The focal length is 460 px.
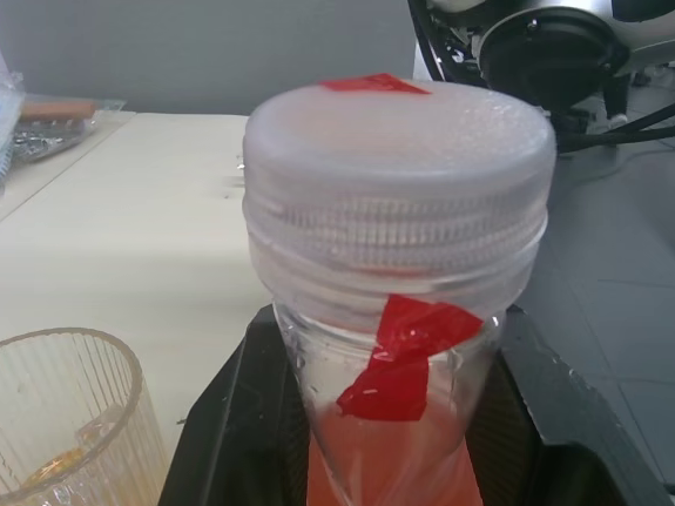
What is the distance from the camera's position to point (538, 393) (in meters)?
0.060

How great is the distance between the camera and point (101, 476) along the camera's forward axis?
131mm

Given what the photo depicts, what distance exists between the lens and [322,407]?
6.6cm

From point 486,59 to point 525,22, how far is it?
0.025 m

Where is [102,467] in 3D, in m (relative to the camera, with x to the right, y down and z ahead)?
(-0.068, 0.062, 0.131)

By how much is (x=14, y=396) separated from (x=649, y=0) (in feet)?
1.007

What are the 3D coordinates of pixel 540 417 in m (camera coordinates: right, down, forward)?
(0.025, 0.021, 0.058)

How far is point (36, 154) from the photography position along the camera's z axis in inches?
19.34

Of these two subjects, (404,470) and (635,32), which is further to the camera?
(635,32)

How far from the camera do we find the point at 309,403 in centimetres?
6.7

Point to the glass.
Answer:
(46, 431)

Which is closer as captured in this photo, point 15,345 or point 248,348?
point 248,348

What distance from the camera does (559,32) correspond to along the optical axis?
219mm

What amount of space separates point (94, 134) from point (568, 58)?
54.7 centimetres

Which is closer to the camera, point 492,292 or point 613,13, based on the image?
point 492,292

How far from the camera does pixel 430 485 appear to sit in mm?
73

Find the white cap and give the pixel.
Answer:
[398, 143]

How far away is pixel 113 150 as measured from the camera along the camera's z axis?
53.6 cm
